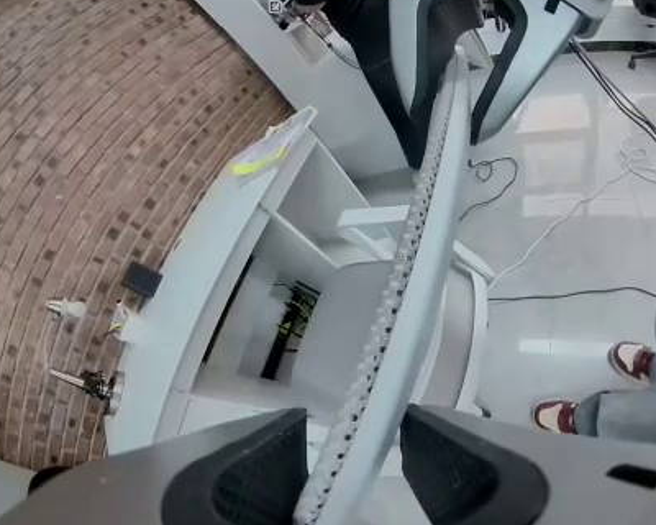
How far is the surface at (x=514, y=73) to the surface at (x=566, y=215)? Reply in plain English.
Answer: Going straight from the surface at (x=514, y=73) to the surface at (x=566, y=215) covers 1.040 m.
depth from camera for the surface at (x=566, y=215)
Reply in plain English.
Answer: The camera depth at the surface at (x=566, y=215) is 0.712 m.
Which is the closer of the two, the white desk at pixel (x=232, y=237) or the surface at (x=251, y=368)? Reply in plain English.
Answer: Of the white desk at pixel (x=232, y=237) and the surface at (x=251, y=368), the one in front from the camera's view is the white desk at pixel (x=232, y=237).
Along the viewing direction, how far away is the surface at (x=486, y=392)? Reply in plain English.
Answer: The distance between the lens and the surface at (x=486, y=392) is 0.636 m.
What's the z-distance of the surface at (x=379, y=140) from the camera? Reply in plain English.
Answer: The surface at (x=379, y=140) has a depth from the camera of 1.387 m.
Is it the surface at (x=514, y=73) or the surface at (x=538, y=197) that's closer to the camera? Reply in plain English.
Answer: In the comparison between the surface at (x=514, y=73) and the surface at (x=538, y=197), the closer to the camera is the surface at (x=514, y=73).
